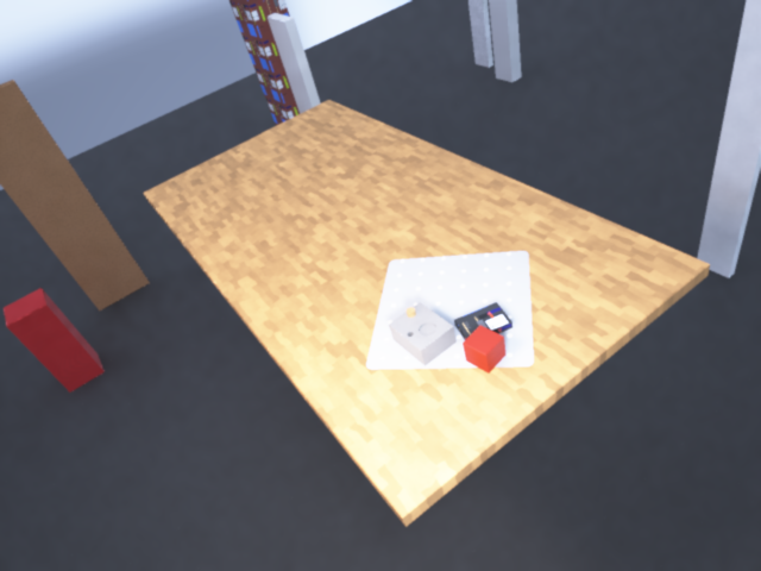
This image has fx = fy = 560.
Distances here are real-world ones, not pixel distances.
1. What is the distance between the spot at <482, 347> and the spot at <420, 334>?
111mm
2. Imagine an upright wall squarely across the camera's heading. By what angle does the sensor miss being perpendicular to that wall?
50 degrees
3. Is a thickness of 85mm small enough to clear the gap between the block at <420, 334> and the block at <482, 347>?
no
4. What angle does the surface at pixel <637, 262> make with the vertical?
90 degrees
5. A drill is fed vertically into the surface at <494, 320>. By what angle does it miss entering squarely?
1 degree
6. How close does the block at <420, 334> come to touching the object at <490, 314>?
14mm
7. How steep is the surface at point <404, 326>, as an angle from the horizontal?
1 degree
